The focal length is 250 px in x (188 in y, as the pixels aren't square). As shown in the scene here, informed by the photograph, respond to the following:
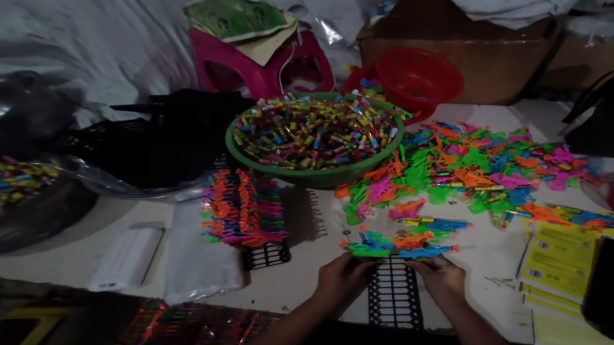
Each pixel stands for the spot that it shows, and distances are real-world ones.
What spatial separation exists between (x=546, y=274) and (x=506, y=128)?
0.545m

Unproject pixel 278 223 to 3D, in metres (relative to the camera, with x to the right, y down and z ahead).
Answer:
(-0.048, 0.115, 0.431)

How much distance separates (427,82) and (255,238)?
2.209ft

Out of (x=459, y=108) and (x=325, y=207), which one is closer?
(x=325, y=207)

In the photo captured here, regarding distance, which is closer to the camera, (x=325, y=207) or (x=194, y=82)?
(x=325, y=207)

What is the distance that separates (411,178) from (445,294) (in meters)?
0.310

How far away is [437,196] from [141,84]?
793 millimetres

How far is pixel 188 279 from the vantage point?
17.81 inches

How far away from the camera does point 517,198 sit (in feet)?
1.430

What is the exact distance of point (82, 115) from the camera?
76.7 centimetres

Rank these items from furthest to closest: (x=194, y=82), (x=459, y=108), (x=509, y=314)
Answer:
(x=194, y=82) → (x=459, y=108) → (x=509, y=314)

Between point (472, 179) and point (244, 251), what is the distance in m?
0.502

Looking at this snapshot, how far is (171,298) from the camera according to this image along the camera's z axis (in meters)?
0.435

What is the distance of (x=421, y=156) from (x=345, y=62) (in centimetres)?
70.8

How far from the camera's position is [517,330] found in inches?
10.42

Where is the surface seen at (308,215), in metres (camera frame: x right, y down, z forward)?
(0.003, 0.123, 0.535)

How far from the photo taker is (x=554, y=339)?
0.241 meters

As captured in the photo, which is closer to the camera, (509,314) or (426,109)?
(509,314)

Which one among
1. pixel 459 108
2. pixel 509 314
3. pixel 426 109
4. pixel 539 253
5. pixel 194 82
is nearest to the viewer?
pixel 509 314

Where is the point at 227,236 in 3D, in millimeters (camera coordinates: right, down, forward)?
(-128, 140, 426)

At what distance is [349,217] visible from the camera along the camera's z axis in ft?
1.643

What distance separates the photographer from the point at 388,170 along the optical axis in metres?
0.545

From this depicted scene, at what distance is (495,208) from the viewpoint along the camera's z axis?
0.437 metres
